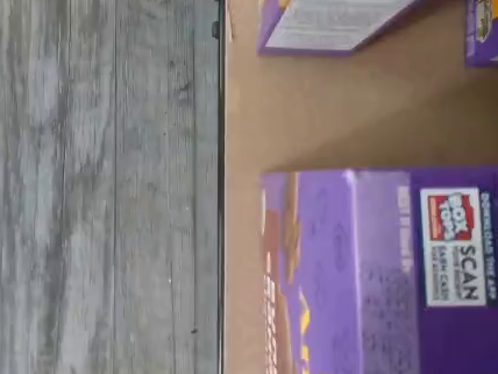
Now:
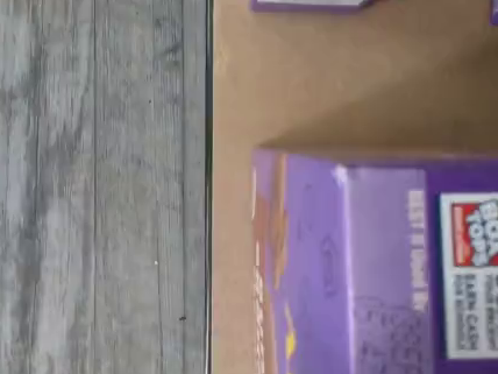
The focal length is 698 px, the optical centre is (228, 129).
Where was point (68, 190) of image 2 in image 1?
[90, 215]
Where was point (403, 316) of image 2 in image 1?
[395, 275]
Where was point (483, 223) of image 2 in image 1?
[451, 209]
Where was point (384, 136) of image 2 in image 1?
[375, 163]
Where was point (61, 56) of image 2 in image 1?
[85, 94]
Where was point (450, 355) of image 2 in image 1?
[429, 304]
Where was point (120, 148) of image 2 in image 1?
[138, 176]
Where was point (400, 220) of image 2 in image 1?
[392, 208]
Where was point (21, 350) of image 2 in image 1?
[46, 362]
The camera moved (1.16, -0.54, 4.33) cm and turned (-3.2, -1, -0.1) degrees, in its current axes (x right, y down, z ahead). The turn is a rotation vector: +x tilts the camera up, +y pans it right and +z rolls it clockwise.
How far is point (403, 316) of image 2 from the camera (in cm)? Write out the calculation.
In image 1: (395, 275)
Lens distortion: small
Corrected for the turn = (395, 275) rotated by (3.2, 1, 0.1) degrees = (406, 236)
Disparity in y = 236 - 316 = -80 px
Pixels from centre = 236 - 129 = 107 px
Depth = (focal length * move down - pixels from centre * move ahead) / disparity = (698 * (-0.54) - 107 * 4.33) / (-80) = (-376.92 - 463.31) / (-80) = -840.23 / (-80) = 10.5 cm
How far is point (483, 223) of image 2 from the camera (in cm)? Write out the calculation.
In image 1: (451, 209)
Lens distortion: small
Corrected for the turn = (451, 209) rotated by (3.2, 1, 0.1) degrees = (463, 170)
Disparity in y = 170 - 223 = -53 px
Pixels from centre = 170 - 129 = 41 px
Depth = (focal length * move down - pixels from centre * move ahead) / disparity = (698 * (-0.54) - 41 * 4.33) / (-53) = (-376.92 - 177.53) / (-53) = -554.45 / (-53) = 10.5 cm
